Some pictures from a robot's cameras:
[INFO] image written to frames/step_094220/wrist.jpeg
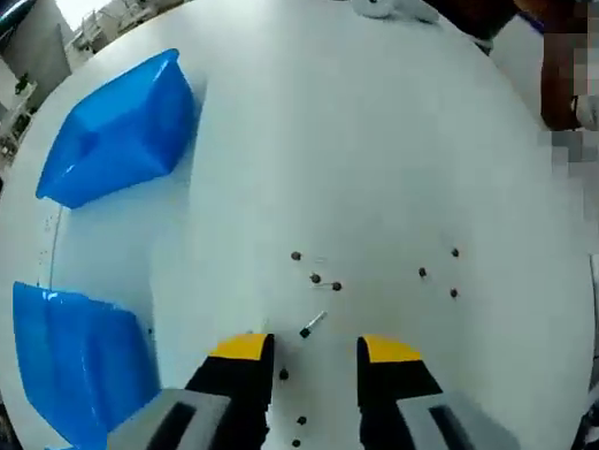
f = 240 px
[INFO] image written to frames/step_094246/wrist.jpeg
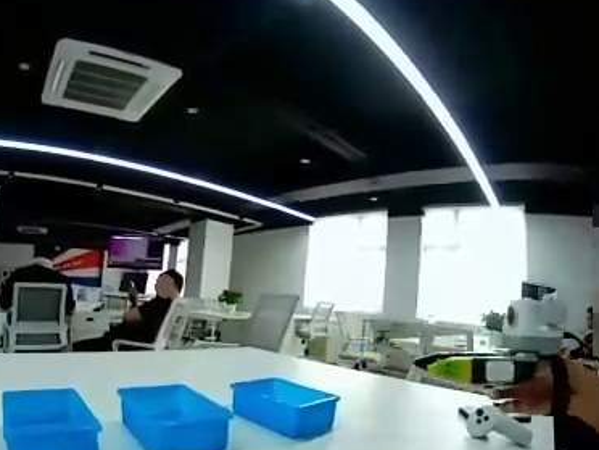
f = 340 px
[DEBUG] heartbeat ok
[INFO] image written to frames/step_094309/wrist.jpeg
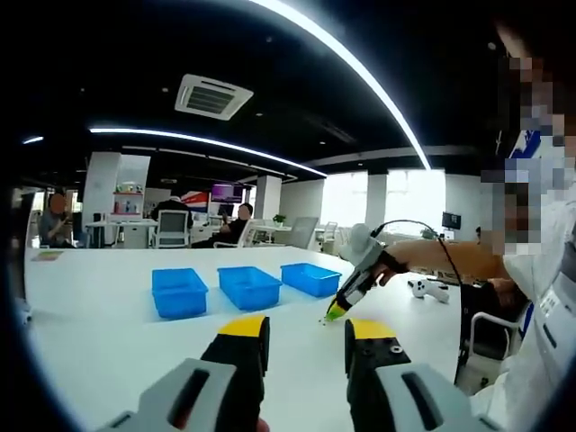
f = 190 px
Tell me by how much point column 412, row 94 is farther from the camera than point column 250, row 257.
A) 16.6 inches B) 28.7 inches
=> B)
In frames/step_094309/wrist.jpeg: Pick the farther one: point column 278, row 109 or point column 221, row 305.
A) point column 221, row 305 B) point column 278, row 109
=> B)
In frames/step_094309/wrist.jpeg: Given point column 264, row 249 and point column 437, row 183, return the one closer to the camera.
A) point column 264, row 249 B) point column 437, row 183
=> A)
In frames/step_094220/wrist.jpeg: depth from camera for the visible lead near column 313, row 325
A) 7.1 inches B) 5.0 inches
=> B)
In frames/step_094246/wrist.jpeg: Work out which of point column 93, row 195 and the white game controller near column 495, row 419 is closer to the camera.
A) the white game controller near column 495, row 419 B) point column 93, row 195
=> A)
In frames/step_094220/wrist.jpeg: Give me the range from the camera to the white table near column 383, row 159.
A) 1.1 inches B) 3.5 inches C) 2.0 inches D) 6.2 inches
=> D)
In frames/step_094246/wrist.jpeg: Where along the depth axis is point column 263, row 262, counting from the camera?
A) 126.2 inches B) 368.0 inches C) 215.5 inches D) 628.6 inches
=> C)
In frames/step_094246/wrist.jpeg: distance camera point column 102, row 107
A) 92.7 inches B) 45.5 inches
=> A)
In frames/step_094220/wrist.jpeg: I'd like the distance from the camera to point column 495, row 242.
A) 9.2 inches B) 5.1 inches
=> B)
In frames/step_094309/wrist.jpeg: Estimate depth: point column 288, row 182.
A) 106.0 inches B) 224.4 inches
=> B)
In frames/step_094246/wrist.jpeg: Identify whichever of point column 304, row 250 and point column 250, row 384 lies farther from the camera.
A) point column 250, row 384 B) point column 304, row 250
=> B)
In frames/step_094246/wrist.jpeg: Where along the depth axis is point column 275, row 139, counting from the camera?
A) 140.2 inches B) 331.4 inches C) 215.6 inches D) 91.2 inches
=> A)
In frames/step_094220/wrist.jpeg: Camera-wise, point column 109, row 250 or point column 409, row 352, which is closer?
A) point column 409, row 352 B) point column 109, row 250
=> A)
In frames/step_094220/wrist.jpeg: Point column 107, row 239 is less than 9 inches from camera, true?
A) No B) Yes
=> B)
